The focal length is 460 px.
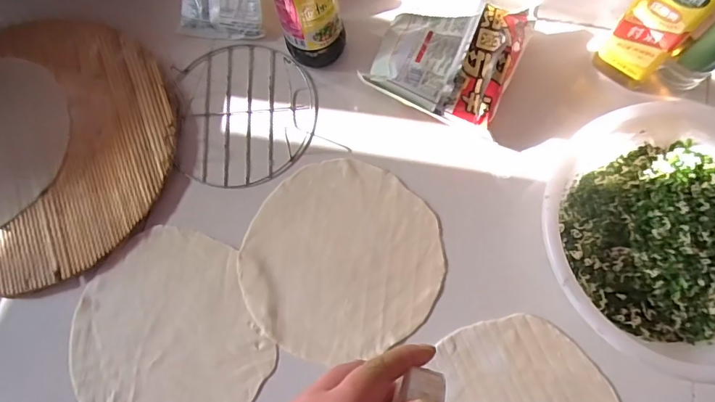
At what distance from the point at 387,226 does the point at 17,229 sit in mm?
403

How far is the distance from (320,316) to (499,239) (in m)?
0.212

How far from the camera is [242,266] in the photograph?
0.501 meters

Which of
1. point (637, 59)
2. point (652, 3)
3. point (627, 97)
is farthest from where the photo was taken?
point (627, 97)

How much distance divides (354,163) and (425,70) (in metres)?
0.130

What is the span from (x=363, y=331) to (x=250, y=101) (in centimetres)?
29.9

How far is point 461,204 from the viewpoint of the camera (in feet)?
1.663

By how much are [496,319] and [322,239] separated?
7.92 inches

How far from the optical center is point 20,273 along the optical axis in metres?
0.489

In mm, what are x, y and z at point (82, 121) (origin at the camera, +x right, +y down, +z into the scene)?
(-323, -93, 536)

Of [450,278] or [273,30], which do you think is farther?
[273,30]

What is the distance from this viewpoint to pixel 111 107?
1.782ft

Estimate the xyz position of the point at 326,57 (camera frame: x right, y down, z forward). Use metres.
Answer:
(-0.037, -0.171, 0.546)

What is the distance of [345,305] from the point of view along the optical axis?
483mm

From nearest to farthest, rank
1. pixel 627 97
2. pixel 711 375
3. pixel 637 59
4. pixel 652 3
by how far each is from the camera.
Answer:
pixel 711 375 < pixel 652 3 < pixel 637 59 < pixel 627 97

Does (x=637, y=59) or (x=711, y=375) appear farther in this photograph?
(x=637, y=59)

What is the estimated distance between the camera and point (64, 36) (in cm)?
54.8

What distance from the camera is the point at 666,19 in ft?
1.388

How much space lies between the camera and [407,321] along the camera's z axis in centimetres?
47.6

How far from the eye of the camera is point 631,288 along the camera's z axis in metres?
0.434

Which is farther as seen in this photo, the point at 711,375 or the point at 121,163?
the point at 121,163

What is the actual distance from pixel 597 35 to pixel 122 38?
574 millimetres

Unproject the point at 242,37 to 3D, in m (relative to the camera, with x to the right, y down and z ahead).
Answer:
(-0.143, -0.204, 0.569)
